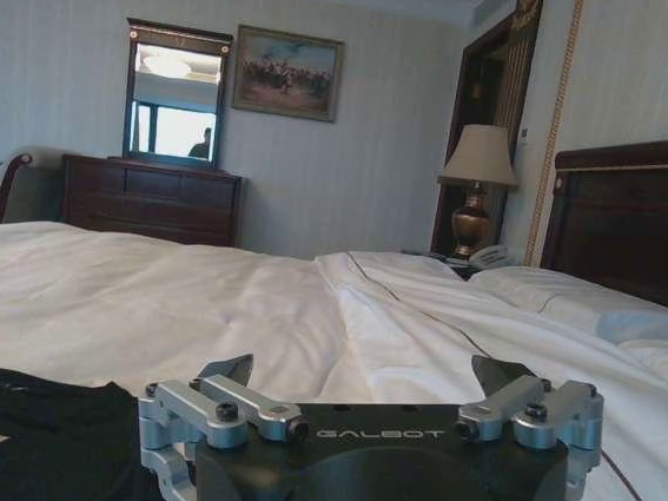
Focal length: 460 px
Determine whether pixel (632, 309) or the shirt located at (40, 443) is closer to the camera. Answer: The shirt located at (40, 443).
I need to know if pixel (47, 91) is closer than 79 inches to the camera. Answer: No.
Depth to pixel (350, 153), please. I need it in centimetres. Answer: Approximately 372.5 centimetres.
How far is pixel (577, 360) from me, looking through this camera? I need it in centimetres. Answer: Approximately 61.1 centimetres.
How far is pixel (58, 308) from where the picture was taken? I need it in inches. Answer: Approximately 32.9 inches.
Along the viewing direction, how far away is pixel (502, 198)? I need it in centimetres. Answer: Approximately 268.4 centimetres.
